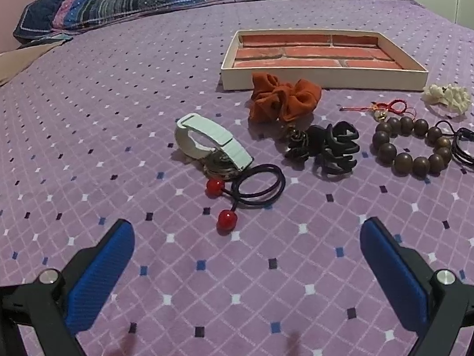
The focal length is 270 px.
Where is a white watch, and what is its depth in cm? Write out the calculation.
Location: (191, 122)
Endpoints: (176, 127), (251, 163)
Size in the image = sqrt((251 - 176)^2 + (163 - 127)^2) = 83 px
True size ≈ 8.5 cm
Distance from the camera = focal length * true size / size in the image = 270 * 8.5 / 83 = 27.7 cm
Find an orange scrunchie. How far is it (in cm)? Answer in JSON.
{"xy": [288, 102], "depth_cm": 28.5}
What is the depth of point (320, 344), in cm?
13.7
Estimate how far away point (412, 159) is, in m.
0.251
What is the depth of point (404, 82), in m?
0.372
